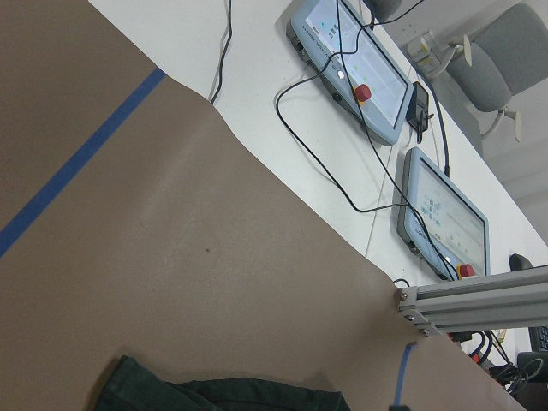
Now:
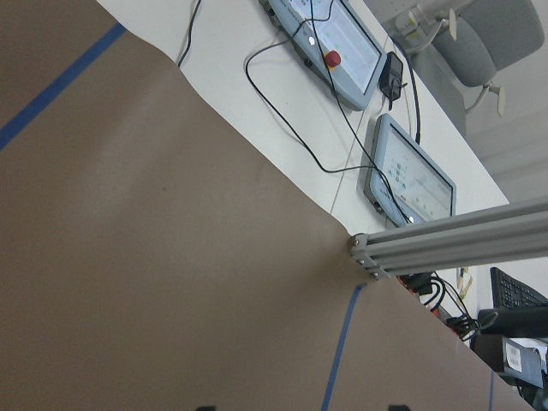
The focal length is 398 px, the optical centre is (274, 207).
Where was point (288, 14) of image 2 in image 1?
[317, 48]
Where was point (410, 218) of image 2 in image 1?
[447, 258]
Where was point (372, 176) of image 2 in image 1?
[406, 215]
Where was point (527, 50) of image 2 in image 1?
[542, 75]
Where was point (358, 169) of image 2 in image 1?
[390, 208]
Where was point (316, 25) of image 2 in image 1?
[344, 58]
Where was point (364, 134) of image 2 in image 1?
[394, 169]
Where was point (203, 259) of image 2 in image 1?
[249, 329]
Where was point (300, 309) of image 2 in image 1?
[351, 377]
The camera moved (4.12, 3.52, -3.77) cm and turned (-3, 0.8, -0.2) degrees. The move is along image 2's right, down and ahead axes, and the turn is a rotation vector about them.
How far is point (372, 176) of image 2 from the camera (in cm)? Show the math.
Match in image 1: (406, 215)
Lens distortion: small
Without the rotation = (406, 215) rotated by (3, -0.8, 0.2) degrees = (400, 195)
Disparity in x = 400 − 372 = 28 px
Pixels from centre = 400 − 274 = 126 px
Depth = (focal length × move right − pixels from centre × move ahead) / disparity = (398 × 4.12 − 126 × (-3.77)) / 28 = (1639.76 − (-475.02)) / 28 = 2114.78 / 28 = 75.5 cm
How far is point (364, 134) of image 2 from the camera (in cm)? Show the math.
Match in image 1: (394, 169)
Lens distortion: small
Without the rotation = (394, 169) rotated by (3, -0.8, 0.2) degrees = (389, 148)
Disparity in x = 389 − 364 = 25 px
Pixels from centre = 389 − 274 = 115 px
Depth = (focal length × move right − pixels from centre × move ahead) / disparity = (398 × 4.12 − 115 × (-3.77)) / 25 = (1639.76 − (-433.55)) / 25 = 2073.31 / 25 = 82.9 cm
